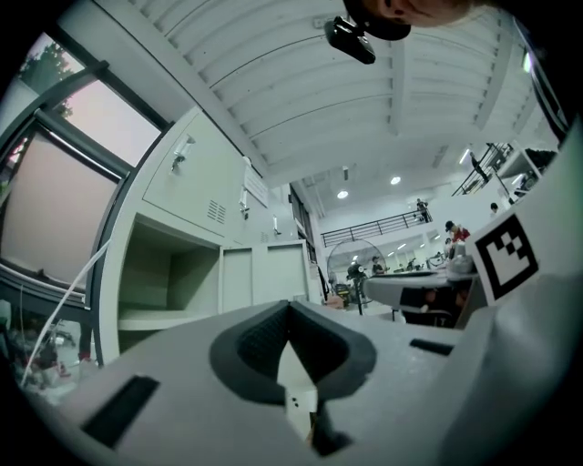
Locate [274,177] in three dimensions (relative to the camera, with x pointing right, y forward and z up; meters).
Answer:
(-0.211, 1.755, 0.741)

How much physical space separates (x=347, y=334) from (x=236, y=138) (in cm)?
170.0

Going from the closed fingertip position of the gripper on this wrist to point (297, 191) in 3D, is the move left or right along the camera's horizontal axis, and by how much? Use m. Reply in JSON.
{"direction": "right", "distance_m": 0.260}

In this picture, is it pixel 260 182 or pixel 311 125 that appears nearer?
pixel 260 182

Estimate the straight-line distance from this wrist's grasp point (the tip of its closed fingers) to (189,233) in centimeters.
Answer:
31.7

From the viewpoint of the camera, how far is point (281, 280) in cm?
35.5

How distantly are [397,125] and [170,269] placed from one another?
2410 millimetres

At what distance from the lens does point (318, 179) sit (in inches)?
193.06

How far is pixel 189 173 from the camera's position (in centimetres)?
31.4

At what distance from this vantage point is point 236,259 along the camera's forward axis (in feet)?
1.264

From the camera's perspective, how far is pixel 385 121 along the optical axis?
1224 mm

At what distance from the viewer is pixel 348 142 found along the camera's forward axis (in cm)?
151.7

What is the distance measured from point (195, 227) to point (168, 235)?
101mm

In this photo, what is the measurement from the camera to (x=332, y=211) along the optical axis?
20.678 ft

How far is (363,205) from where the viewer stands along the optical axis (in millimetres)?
5818

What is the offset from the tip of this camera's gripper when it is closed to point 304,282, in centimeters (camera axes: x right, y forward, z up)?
(3.0, 24.2, -7.8)

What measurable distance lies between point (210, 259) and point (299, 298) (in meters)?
0.306

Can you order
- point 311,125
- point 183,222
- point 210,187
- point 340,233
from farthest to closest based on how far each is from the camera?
1. point 340,233
2. point 311,125
3. point 210,187
4. point 183,222

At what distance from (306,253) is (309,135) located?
5.430 feet

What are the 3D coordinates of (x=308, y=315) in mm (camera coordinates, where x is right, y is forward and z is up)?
(12, 83, -55)

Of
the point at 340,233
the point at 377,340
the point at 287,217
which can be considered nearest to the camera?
the point at 377,340

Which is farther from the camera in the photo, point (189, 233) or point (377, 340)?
point (189, 233)

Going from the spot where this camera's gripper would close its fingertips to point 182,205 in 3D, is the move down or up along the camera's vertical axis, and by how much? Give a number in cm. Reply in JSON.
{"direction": "up", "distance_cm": 12.3}

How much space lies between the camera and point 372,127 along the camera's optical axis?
1327mm

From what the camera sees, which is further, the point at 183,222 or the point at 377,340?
the point at 183,222

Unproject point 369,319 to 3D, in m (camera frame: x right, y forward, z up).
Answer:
(0.047, 0.068, -0.052)

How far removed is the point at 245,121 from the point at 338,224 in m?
5.644
